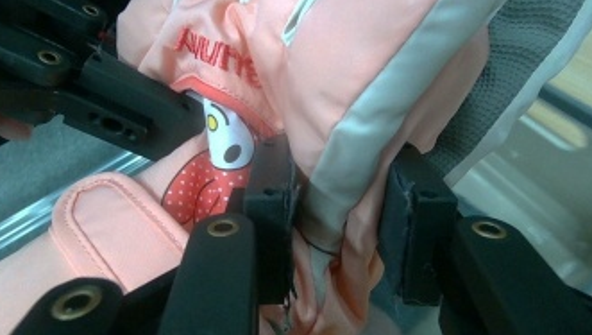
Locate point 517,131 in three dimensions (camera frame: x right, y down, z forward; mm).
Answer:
(154, -25, 268)

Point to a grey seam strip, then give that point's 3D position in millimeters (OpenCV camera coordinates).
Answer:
(337,205), at (10, 9, 92)

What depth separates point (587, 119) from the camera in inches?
8.46

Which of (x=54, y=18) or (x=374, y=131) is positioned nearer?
(x=374, y=131)

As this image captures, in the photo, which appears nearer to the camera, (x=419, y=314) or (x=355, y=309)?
(x=355, y=309)

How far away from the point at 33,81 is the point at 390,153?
0.086m

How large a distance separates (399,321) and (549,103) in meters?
0.159

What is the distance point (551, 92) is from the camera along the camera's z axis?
8.81 inches

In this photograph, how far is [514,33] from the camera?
0.119m

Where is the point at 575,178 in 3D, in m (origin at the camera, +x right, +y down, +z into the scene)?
(0.177, 0.007, 0.246)

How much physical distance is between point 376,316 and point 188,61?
19.6 cm

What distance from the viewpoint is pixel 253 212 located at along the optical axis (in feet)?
0.234

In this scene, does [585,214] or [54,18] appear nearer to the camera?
[54,18]

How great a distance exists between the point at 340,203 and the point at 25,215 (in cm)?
139.4

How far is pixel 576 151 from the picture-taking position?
0.767ft

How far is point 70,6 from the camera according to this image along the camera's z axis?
4.72 inches

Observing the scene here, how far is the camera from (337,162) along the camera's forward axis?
0.277 ft

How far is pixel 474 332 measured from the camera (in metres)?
0.066
